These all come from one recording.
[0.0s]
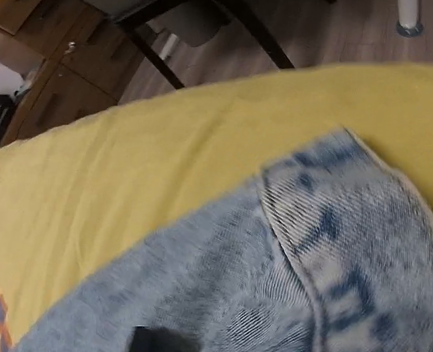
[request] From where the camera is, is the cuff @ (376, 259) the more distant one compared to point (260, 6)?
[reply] no
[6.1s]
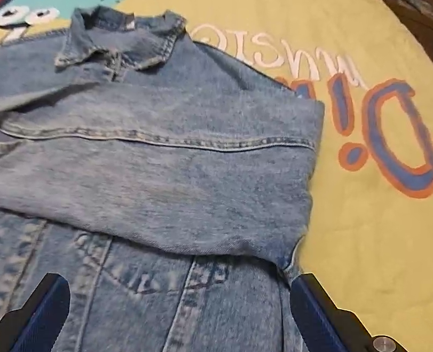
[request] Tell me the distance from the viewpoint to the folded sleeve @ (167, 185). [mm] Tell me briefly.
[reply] Depth: 281 millimeters.
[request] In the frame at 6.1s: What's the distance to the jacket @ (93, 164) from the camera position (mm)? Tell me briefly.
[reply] 287 millimeters or so.
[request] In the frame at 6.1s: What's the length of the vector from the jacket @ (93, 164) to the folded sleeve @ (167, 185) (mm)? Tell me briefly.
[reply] Looks like 72 millimeters.
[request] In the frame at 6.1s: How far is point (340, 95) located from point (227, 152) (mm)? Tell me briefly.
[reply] Looks like 215 millimeters.
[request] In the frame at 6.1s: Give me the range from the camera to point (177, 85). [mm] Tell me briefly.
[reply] Close to 384 millimeters.
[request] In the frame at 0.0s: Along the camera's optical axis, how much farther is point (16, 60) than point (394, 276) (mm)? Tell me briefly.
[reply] by 1309 millimeters
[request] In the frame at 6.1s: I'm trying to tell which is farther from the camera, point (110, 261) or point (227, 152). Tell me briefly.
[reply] Point (227, 152) is the more distant one.
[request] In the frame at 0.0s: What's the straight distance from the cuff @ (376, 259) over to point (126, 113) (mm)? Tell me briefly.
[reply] Around 248 millimeters, point to point.
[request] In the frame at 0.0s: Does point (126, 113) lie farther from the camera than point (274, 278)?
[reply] yes
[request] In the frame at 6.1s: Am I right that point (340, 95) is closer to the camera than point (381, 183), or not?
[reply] no
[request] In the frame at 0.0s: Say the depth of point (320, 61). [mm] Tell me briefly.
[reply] It's about 894 millimeters away.
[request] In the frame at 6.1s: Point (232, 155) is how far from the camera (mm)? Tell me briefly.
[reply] That's 312 millimeters.
